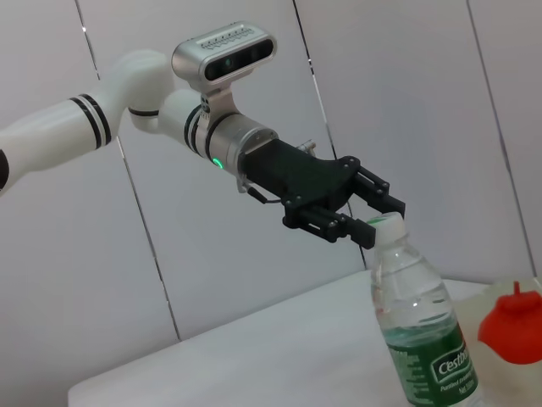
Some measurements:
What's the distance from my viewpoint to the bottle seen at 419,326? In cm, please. 39.8
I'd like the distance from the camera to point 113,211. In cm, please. 89.9
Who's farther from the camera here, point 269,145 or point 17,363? point 17,363
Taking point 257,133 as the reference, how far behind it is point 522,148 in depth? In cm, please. 18.4
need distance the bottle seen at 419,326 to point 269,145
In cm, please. 20.6
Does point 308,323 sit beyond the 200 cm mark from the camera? no
